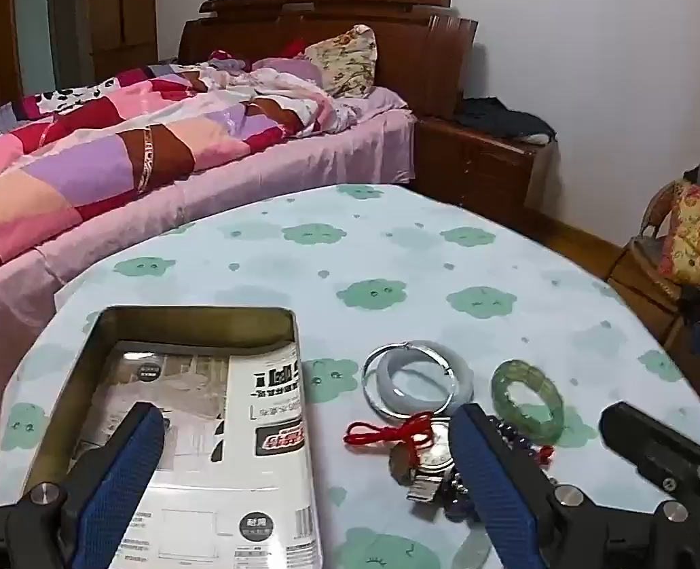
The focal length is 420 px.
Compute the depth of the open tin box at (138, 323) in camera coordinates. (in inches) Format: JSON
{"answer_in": 11.4}

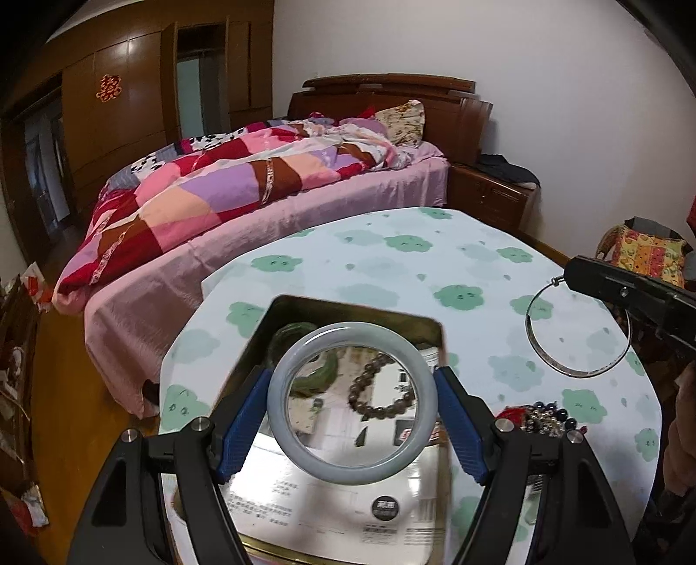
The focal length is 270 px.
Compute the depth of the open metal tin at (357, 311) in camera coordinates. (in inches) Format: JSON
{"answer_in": 9.1}

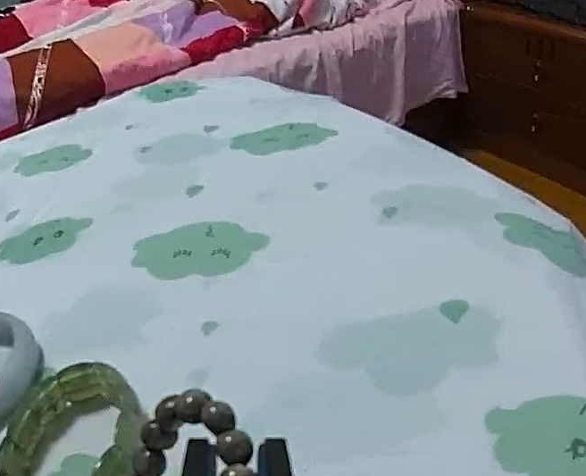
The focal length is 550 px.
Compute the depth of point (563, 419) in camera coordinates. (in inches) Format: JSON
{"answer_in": 6.2}

